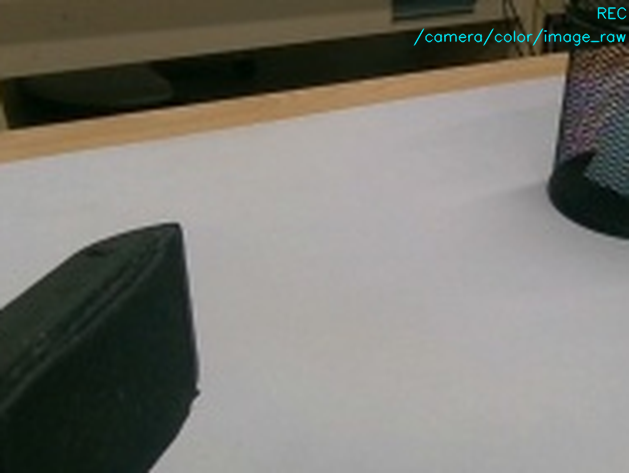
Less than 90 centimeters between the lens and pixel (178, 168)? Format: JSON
{"value": true}
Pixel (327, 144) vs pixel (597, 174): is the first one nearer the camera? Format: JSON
{"value": false}
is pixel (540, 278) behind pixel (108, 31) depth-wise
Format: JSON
{"value": false}
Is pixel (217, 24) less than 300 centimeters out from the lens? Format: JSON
{"value": true}
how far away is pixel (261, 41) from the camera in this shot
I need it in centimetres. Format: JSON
{"value_cm": 150.2}
